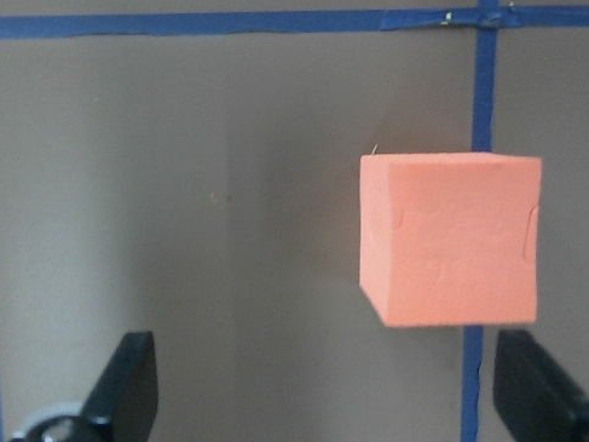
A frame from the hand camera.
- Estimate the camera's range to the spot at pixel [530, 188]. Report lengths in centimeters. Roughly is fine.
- 22cm
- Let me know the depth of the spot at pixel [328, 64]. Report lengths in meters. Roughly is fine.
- 0.26m
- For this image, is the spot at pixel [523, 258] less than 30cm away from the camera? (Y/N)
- Y
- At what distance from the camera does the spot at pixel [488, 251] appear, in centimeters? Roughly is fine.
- 22cm
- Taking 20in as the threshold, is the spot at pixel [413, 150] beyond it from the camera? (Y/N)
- N
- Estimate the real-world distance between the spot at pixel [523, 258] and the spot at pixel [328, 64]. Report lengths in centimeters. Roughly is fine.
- 12cm
